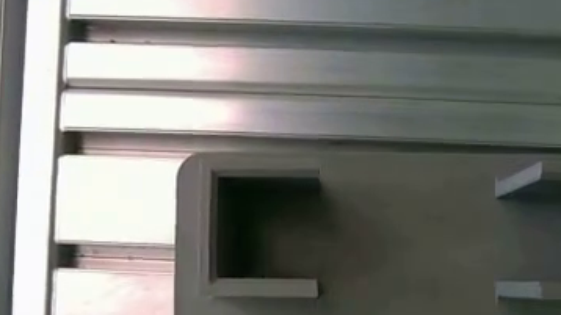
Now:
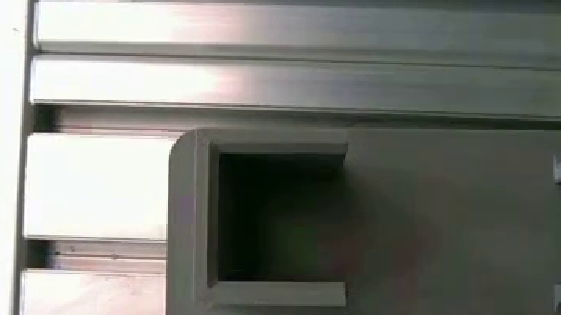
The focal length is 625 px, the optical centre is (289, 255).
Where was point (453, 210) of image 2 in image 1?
[411, 220]
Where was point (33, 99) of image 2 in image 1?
[63, 127]
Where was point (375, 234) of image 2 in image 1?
[347, 239]
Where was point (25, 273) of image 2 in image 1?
[56, 272]
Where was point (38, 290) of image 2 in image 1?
[67, 287]
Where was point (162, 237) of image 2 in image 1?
[170, 242]
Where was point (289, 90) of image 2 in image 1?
[276, 119]
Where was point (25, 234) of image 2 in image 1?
[56, 239]
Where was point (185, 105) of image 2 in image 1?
[190, 132]
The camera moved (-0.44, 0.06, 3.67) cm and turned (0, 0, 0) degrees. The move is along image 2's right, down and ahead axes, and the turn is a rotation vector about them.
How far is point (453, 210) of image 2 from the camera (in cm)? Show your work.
Same point in image 1: (411, 220)
Lens distortion: small
Corrected for the turn = (411, 220) rotated by (0, 0, 0) degrees = (411, 220)
Disparity in x = 411 − 453 = -42 px
Pixels from centre = 411 − 289 = 122 px
Depth = (focal length × move right − pixels from centre × move ahead) ÷ disparity = (625 × (-0.44) − 122 × 3.67) ÷ (-42) = (-275 − 447.74) ÷ (-42) = -722.74 ÷ (-42) = 17.2 cm
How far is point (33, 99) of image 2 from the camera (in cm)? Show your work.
Same point in image 1: (63, 127)
Lens distortion: small
Corrected for the turn = (63, 127) rotated by (0, 0, 0) degrees = (63, 127)
Disparity in x = 63 − 33 = 30 px
Pixels from centre = 63 − 289 = -226 px
Depth = (focal length × move right − pixels from centre × move ahead) ÷ disparity = (625 × (-0.44) − (-226) × 3.67) ÷ 30 = (-275 − (-829.42)) ÷ 30 = 554.42 ÷ 30 = 18.5 cm
